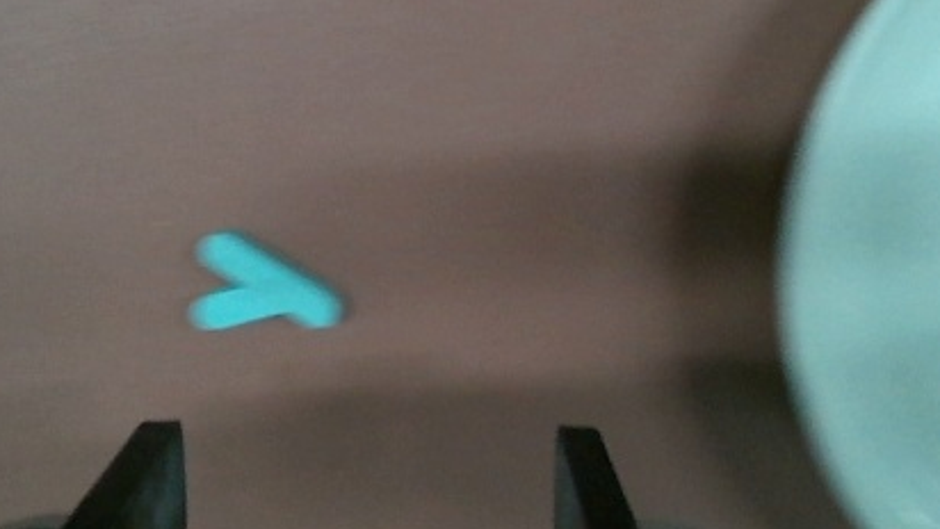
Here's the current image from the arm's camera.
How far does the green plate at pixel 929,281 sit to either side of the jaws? 13.2 cm right, roughly.
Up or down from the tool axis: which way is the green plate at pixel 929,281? You'd move up.
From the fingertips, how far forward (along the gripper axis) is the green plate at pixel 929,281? Looks like 5.0 cm.
